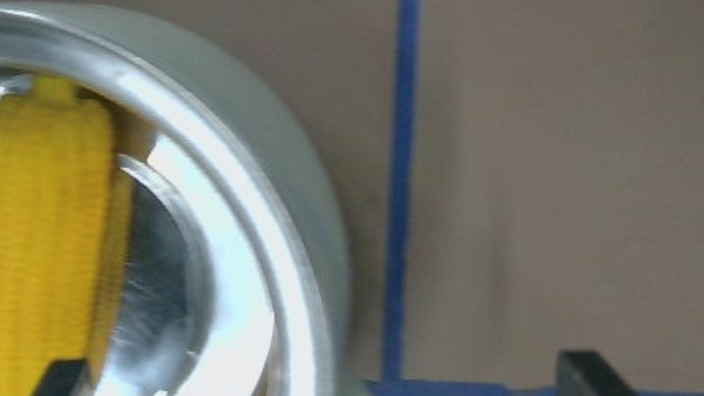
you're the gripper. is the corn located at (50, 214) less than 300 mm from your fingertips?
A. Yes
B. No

A

